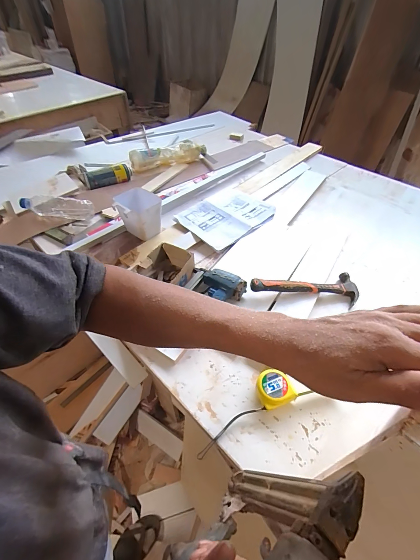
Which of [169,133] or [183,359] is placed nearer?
[183,359]

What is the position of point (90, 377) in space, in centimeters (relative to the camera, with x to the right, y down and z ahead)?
(-55.8, 45.9, 131.7)

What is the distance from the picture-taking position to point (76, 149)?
162.2cm

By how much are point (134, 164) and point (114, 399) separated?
1.022 metres

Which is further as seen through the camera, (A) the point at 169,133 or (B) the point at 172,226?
(A) the point at 169,133

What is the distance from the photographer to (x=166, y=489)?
1040mm

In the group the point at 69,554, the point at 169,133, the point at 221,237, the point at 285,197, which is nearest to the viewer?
the point at 69,554

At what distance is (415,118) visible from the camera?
2169 mm

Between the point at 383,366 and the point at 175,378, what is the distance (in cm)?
45.5

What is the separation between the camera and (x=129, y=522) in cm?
100.8

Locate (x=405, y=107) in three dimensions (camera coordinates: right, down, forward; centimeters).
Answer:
(145.4, -128.1, 209.0)

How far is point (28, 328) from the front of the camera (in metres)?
0.224

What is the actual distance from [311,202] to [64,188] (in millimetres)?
888

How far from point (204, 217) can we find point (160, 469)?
98.0 cm

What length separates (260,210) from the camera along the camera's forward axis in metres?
0.937

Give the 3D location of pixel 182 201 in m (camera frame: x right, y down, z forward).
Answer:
(-0.096, -0.278, 0.996)

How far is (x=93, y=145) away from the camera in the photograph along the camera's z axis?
5.451ft

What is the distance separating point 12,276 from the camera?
221mm

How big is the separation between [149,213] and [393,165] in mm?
2441

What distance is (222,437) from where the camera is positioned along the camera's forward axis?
0.499m

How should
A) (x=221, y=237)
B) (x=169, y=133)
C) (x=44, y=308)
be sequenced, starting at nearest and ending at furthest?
(x=44, y=308) → (x=221, y=237) → (x=169, y=133)

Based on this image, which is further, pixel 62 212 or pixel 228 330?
pixel 62 212

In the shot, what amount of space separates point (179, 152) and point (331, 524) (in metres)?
1.237
